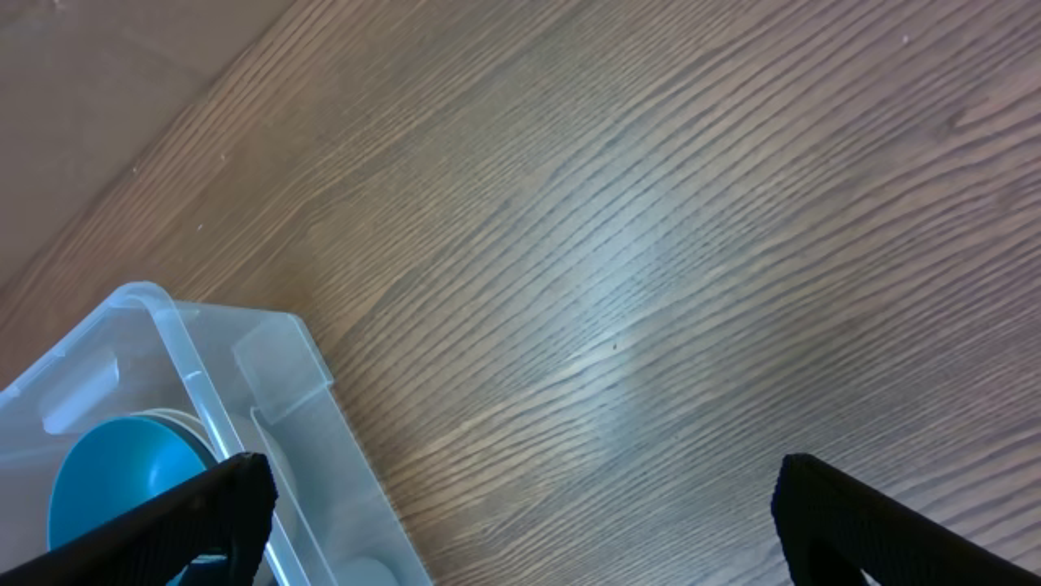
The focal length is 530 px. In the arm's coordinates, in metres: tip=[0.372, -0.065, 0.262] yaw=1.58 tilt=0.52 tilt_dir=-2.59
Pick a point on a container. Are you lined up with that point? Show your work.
Container: pixel (153, 363)
Spot straight below the gripper: (630, 347)
Error right in the picture: about -0.320 m
Error up in the picture: about -0.015 m
Picture right, in the arm's axes = (cos(yaw), sin(yaw)) = (cos(1.58), sin(1.58)) = (-0.009, 1.000)
Picture up, in the arm's axes = (-sin(yaw), cos(yaw)) = (-1.000, -0.009)
Move = error right * picture right + error up * picture up = -0.320 * (-0.009, 1.000) + (-0.015) * (-1.000, -0.009) = (0.018, -0.320) m
New position = tip + move = (0.372, -0.065) + (0.018, -0.320) = (0.390, -0.385) m
Length of the move = sqrt(0.018^2 + (-0.320)^2) = 0.321 m
Lined up (within 0.02 m)? 0.321 >= 0.02, so no
